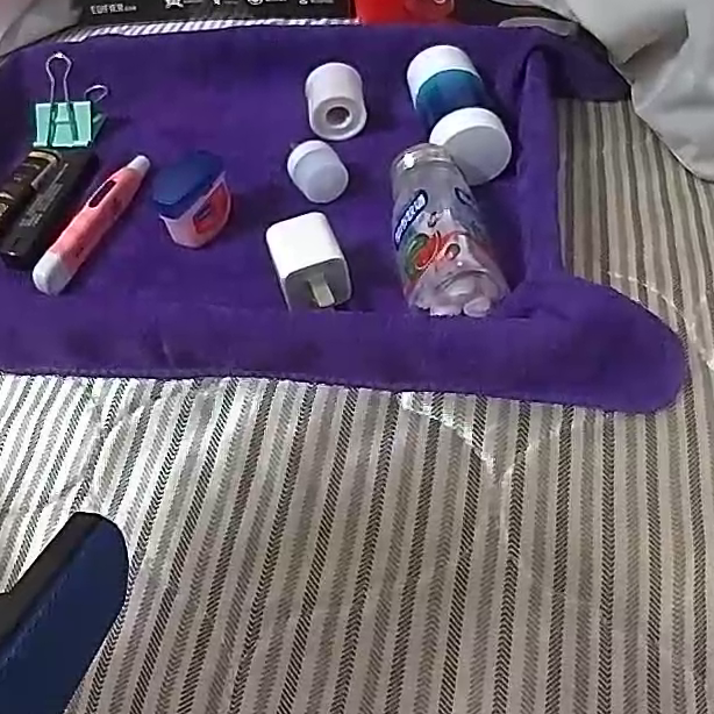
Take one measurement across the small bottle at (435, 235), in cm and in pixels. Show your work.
Actual span ≈ 3.6 cm
Endpoints: (396, 250), (482, 218)
Span in the image = sqrt((482 - 396)^2 + (250 - 218)^2) = 92 px
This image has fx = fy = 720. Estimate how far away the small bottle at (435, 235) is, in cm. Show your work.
Depth = focal length * actual span / span in the image = 720 * 3.6 / 92 = 28.2 cm
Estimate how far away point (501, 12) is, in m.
0.413
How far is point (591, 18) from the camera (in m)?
0.303
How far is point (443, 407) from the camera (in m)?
0.259
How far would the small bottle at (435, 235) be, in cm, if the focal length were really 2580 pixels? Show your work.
Depth = focal length * actual span / span in the image = 2580 * 3.6 / 92 = 101.0 cm
